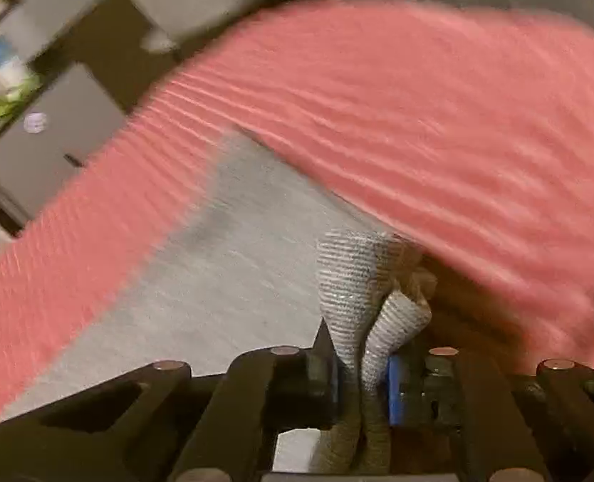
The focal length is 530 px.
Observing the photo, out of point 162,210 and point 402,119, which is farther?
point 162,210

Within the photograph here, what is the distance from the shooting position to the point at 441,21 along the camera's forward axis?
32.0cm

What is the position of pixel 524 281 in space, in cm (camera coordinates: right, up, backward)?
(8.3, -1.6, -18.2)

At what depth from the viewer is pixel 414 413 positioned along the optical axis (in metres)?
0.094

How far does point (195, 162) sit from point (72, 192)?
223 mm

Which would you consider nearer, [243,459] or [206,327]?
[243,459]

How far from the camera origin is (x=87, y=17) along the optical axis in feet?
4.415

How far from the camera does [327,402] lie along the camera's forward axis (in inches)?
3.92

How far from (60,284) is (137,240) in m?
0.099

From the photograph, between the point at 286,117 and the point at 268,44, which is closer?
the point at 286,117

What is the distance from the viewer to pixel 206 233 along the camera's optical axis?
318 mm

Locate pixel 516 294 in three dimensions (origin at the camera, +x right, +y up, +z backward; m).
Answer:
(0.079, -0.020, -0.181)

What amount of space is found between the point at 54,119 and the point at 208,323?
51.08 inches

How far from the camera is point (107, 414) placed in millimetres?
79

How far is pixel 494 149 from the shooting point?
221mm

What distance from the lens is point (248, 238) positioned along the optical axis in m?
0.291

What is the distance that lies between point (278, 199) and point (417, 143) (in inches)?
3.24
